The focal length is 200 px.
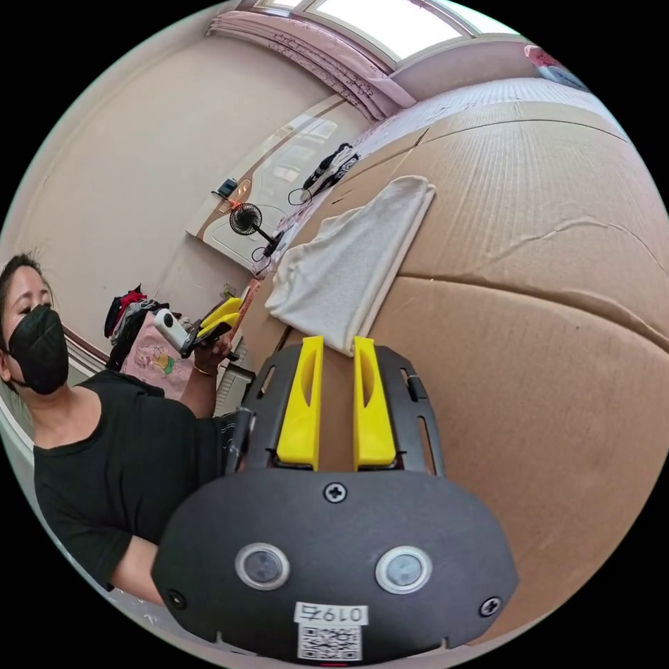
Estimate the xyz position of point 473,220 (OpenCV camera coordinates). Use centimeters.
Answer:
(23.5, -19.6, 25.2)

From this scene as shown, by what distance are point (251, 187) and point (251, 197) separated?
135 mm

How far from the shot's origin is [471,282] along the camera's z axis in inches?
8.70

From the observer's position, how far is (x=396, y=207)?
0.375 meters

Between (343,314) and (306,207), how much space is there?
1.715 metres

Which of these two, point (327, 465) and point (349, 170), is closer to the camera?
point (327, 465)

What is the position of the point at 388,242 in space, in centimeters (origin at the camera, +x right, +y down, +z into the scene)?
(10.6, -18.2, 35.7)

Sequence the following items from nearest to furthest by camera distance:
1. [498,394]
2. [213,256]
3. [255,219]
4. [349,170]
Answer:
[498,394]
[349,170]
[255,219]
[213,256]

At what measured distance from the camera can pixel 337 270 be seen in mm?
457

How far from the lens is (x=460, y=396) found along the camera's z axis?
0.178 metres

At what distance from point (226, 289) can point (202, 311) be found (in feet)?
1.376

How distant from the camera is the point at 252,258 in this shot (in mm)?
2042

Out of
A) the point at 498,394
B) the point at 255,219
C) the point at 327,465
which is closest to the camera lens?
the point at 498,394

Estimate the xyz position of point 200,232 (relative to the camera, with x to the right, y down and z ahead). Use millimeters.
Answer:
(-1504, -1156, 1742)

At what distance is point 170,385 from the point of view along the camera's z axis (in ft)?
5.239

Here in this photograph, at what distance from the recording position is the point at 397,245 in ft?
1.097

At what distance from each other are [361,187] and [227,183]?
1913mm

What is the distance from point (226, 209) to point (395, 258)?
233.3 cm

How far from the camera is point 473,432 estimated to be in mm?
151

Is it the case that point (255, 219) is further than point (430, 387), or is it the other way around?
point (255, 219)

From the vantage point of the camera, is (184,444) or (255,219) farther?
(255,219)

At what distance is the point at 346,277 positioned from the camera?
0.420 metres

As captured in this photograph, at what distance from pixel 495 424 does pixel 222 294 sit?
2.655 meters
